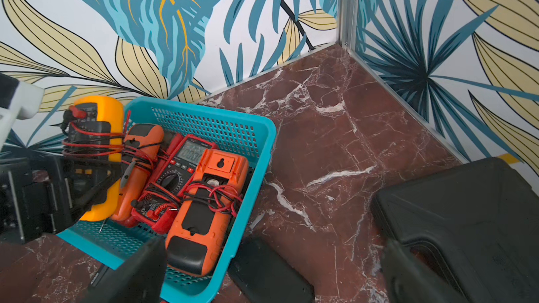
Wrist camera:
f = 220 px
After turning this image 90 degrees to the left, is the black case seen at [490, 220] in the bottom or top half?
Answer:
top
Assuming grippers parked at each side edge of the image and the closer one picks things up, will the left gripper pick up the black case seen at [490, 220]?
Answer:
no
